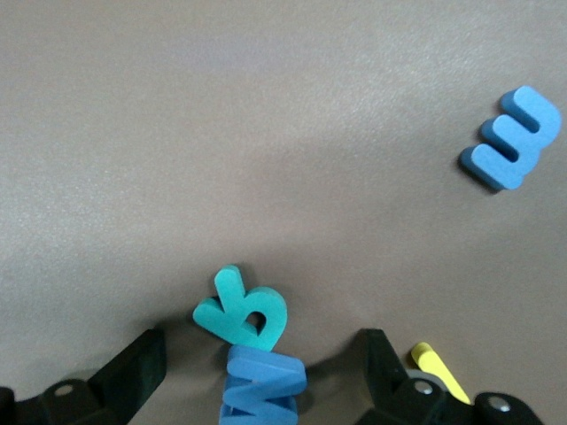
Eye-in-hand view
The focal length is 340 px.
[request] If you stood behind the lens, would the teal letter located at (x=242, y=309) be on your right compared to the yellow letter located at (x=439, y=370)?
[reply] No.
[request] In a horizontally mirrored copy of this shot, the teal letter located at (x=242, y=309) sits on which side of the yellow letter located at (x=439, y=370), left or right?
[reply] Right.
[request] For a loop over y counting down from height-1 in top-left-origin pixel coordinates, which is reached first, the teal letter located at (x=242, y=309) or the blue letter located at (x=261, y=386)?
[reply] The blue letter.
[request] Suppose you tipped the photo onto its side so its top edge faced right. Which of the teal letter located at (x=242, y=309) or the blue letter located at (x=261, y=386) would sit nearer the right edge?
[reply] The teal letter.
